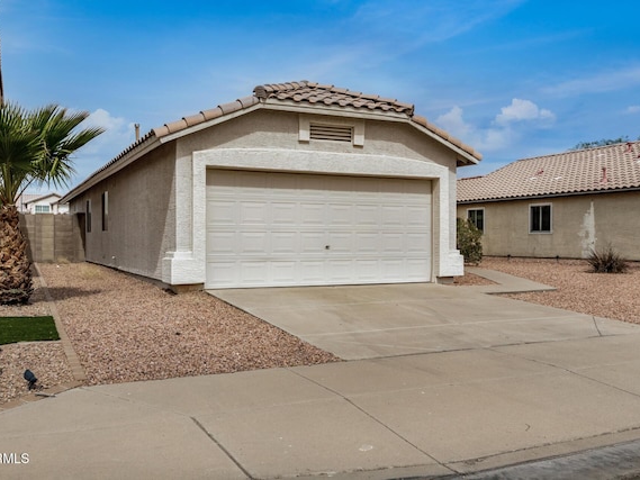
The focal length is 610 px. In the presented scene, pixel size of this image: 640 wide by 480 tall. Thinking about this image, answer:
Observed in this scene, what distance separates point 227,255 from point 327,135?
3.47 metres

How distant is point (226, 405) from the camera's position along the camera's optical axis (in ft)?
18.0

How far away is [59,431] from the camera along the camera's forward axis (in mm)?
4719

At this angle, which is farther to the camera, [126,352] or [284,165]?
[284,165]

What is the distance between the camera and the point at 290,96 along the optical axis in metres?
12.8

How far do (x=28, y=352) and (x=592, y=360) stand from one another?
6.78 m

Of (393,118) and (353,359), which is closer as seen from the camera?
(353,359)

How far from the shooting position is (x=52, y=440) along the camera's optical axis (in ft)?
14.8

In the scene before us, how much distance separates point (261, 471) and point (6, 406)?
8.70ft

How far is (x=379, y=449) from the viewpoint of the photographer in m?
4.58

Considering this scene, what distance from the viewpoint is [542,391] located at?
243 inches

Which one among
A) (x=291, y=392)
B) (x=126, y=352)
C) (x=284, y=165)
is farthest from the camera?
(x=284, y=165)

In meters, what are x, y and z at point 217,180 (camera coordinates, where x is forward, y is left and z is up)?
(12.57, 2.12, 1.23)

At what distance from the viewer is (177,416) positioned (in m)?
5.14

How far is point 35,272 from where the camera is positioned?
1882 centimetres

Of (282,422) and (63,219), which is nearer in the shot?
(282,422)

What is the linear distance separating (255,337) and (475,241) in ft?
42.7

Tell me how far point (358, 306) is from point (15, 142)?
6.46 meters

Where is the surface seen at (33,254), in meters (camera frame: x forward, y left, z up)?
(23.87, 11.31, -0.58)

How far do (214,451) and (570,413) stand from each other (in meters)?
3.25

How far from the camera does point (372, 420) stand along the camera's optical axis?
5.17m

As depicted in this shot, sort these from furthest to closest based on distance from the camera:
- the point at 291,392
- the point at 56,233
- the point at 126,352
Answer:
1. the point at 56,233
2. the point at 126,352
3. the point at 291,392

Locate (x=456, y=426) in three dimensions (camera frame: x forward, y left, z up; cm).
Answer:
(509, -113, -155)
